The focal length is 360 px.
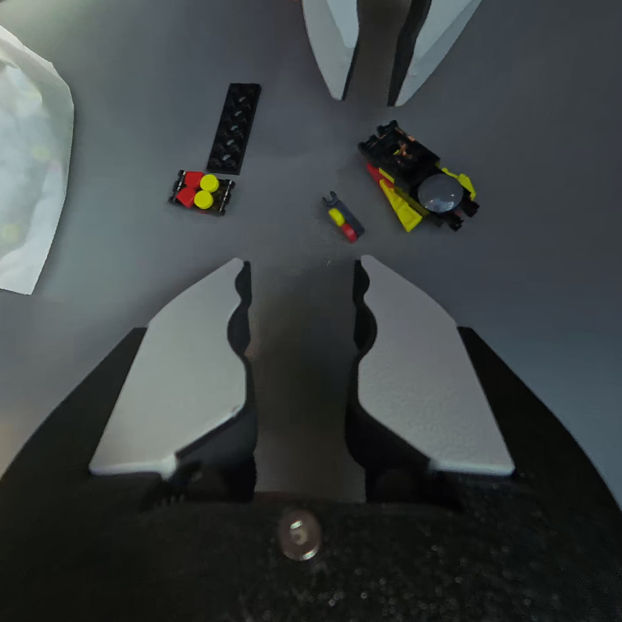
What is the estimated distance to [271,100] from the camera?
6.68 inches

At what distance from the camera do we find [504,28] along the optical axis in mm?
155

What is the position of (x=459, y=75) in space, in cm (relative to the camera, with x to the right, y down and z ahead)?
(6.6, -10.7, 15.6)

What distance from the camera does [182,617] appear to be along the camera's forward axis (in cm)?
4.5

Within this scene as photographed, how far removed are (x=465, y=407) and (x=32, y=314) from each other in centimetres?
19.4

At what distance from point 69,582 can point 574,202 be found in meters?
0.179

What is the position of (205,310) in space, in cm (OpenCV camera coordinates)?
(-2.9, -0.1, 9.8)

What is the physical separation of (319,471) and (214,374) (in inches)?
3.12

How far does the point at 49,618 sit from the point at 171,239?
0.145 metres

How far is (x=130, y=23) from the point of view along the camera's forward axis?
19.3 centimetres

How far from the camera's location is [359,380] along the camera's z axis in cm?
7.9

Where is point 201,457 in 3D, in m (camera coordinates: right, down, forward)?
(-0.020, 0.026, 0.067)

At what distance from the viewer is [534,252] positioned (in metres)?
0.140

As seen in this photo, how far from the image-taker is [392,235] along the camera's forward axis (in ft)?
0.491

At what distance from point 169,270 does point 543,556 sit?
15.7cm

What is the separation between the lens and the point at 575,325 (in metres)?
0.134

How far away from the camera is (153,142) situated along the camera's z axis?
0.177 m

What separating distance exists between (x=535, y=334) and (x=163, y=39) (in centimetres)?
23.4
